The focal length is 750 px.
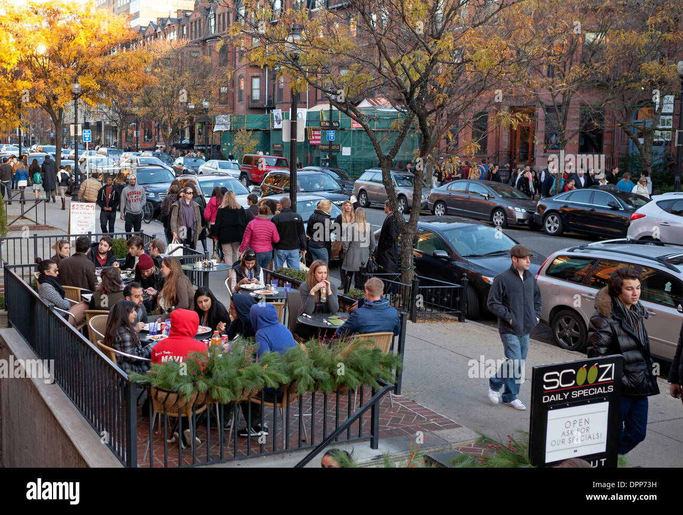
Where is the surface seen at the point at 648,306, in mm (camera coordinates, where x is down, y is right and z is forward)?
(612, 3827, 9344)

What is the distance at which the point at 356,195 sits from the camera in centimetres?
3081

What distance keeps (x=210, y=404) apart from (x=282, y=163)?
34.0m

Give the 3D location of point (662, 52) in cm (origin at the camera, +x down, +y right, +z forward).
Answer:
(-773, 1212, 2833)

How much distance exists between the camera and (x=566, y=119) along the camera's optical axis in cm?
2911

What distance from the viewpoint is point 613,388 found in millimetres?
5145

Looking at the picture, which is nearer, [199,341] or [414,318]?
[199,341]

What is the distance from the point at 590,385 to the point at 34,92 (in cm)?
3048

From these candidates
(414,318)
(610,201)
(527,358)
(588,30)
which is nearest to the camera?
(527,358)

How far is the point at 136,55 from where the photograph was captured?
108 ft

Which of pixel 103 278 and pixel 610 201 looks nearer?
pixel 103 278

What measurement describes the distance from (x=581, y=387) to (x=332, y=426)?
276 centimetres

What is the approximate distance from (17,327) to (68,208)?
20.1m

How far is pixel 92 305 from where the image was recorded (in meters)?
9.01

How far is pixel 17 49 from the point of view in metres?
29.0

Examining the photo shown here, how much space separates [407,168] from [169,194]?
74.6 feet

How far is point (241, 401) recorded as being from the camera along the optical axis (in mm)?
6660

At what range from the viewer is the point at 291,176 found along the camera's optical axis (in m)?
15.6

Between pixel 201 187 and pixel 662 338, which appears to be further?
pixel 201 187

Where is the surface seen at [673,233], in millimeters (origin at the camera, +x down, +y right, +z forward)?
(-541, 7355, 16594)

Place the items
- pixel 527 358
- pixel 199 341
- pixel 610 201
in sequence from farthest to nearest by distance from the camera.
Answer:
pixel 610 201, pixel 527 358, pixel 199 341

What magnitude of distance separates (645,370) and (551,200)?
58.7 ft

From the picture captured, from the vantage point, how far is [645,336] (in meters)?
6.15
